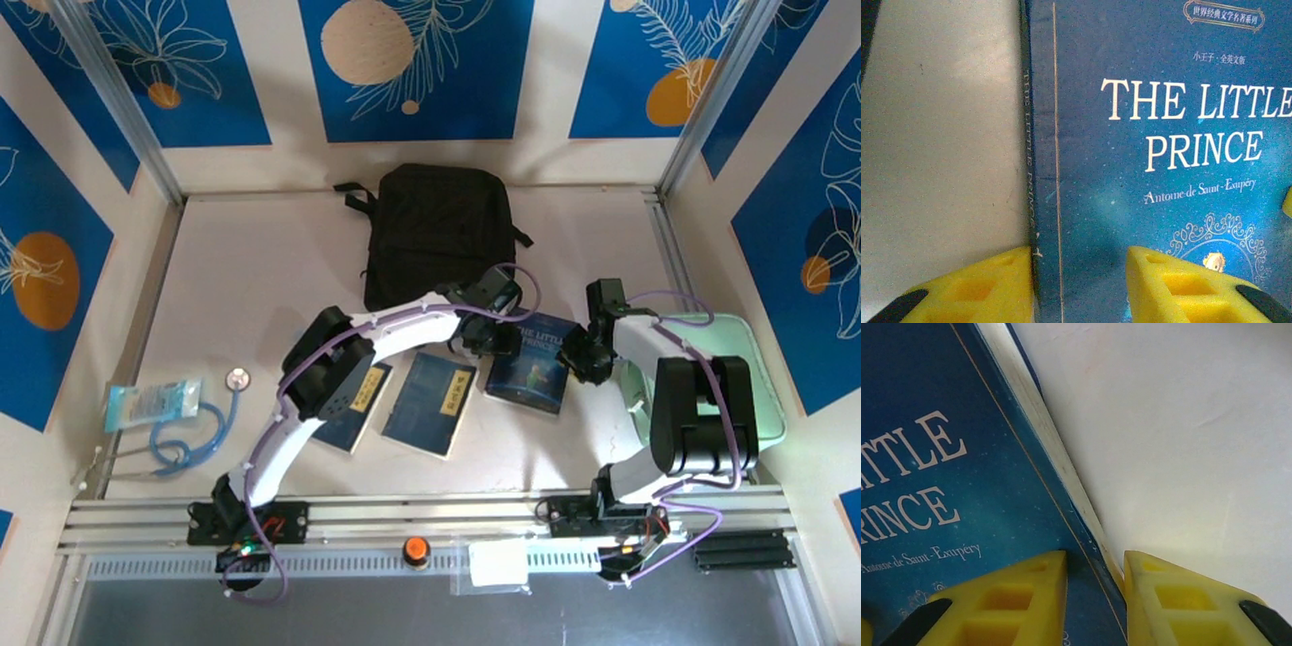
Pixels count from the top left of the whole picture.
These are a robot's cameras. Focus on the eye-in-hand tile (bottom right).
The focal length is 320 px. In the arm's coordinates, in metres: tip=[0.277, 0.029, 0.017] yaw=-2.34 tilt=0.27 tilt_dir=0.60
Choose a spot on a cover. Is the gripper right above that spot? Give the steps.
Cover: pixel (915, 420)
Where the gripper would land: (1096, 565)
Gap right in the image ≈ -0.048 m
Gap up in the image ≈ 0.043 m
Image right, in the arm's axes = (cos(yaw), sin(yaw)) = (cos(-2.34), sin(-2.34)) = (-0.696, -0.718)
Image up, in the arm's axes = (-sin(yaw), cos(yaw)) = (0.718, -0.696)
Move = gap right · image right + gap up · image up = -0.048 · (-0.696, -0.718) + 0.043 · (0.718, -0.696) = (0.064, 0.005) m
Goal = tip + move = (0.277, 0.029) + (0.064, 0.005) = (0.341, 0.034) m
Distance to move = √(0.064² + 0.005²) = 0.064 m
Lined up (within 0.02 m)? 0.064 ≥ 0.02, so no
